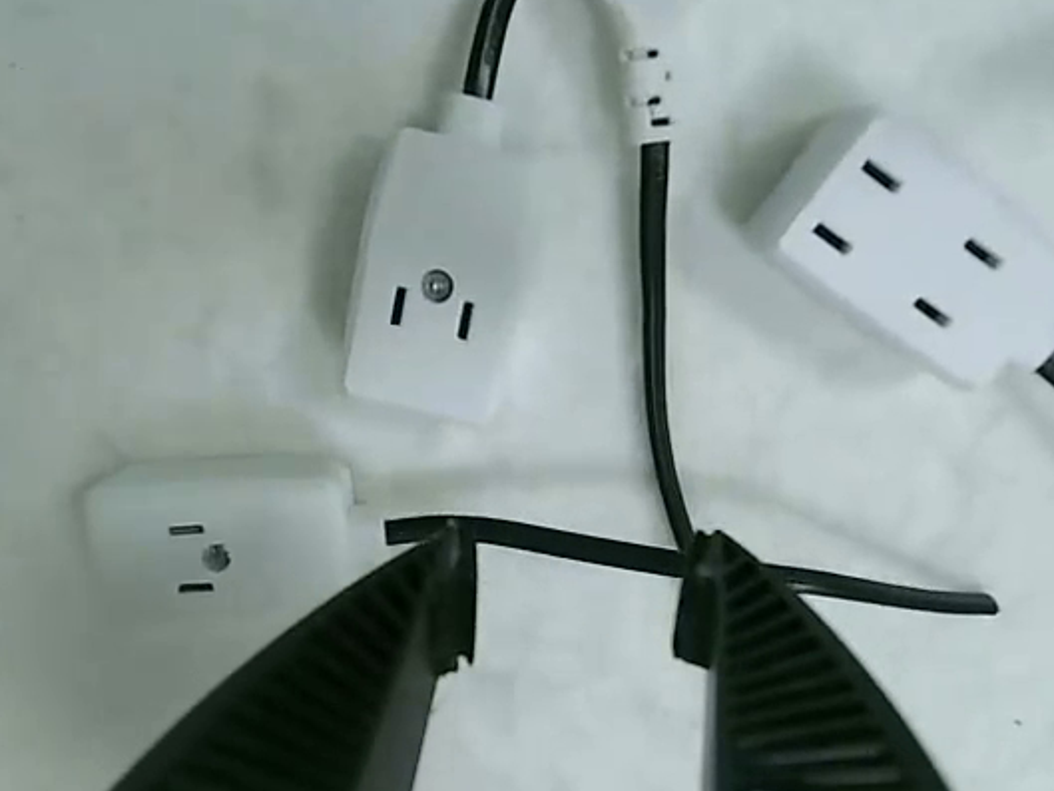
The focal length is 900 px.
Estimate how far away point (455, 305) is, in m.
0.16
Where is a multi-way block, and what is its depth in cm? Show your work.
Position in the image: (907, 240)
Edge pixels: (799, 158), (1051, 354)
Size in the image = √((1051 - 799)² + (354 - 158)²) = 319 px
Physical size ≈ 5.7 cm
Distance = focal length × physical size / size in the image = 900 × 5.7 / 319 = 16.1 cm
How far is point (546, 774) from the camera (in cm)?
21.2
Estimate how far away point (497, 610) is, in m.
0.20
